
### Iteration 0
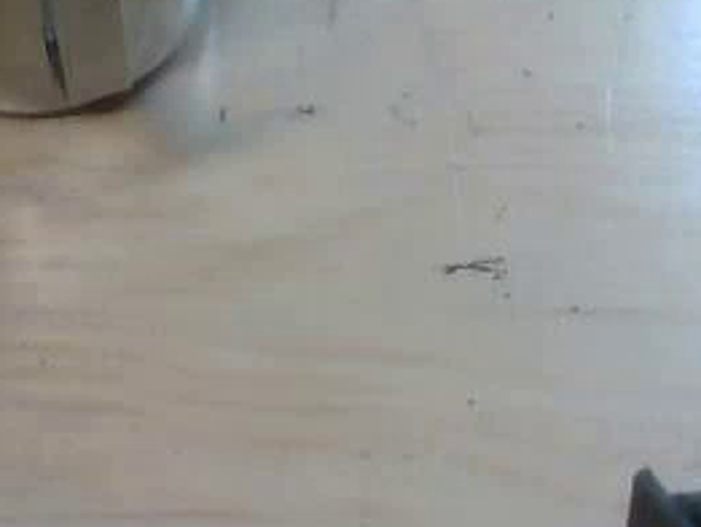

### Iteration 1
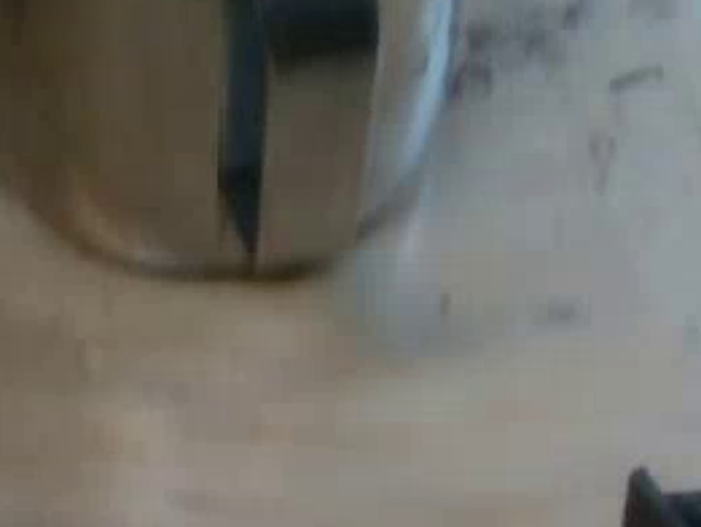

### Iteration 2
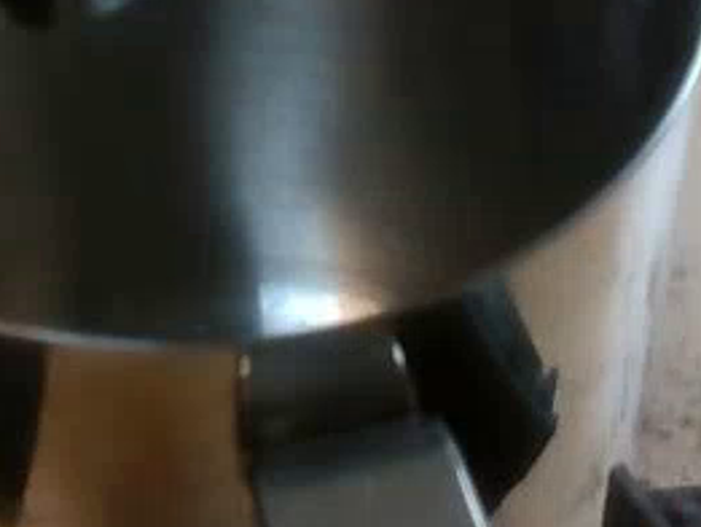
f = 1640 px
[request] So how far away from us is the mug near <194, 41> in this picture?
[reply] approximately 17.6 centimeters
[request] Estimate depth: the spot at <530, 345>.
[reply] approximately 10.6 centimeters
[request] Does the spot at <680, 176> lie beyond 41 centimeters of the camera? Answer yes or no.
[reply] no
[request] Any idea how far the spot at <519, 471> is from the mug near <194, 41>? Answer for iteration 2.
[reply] approximately 7.5 centimeters
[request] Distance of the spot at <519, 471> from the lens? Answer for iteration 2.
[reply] approximately 11.9 centimeters
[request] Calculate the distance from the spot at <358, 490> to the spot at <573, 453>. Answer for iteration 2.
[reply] approximately 3.4 centimeters
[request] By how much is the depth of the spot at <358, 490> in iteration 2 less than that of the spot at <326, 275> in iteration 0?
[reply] 23.2 centimeters
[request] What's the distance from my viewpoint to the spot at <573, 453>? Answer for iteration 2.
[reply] approximately 12.7 centimeters
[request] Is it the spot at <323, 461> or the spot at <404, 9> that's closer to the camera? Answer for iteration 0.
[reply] the spot at <323, 461>
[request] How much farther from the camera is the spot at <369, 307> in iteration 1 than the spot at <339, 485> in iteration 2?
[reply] 15.6 centimeters
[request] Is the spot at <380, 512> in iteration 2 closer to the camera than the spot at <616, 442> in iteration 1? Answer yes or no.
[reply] yes
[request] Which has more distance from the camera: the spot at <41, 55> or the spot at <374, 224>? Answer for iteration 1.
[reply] the spot at <374, 224>
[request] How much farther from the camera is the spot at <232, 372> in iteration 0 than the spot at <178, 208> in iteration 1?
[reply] 7.7 centimeters
